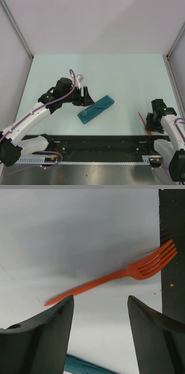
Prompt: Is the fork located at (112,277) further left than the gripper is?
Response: No.

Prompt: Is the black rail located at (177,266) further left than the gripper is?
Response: No.

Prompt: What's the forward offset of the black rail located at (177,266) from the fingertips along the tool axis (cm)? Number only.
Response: 2.3

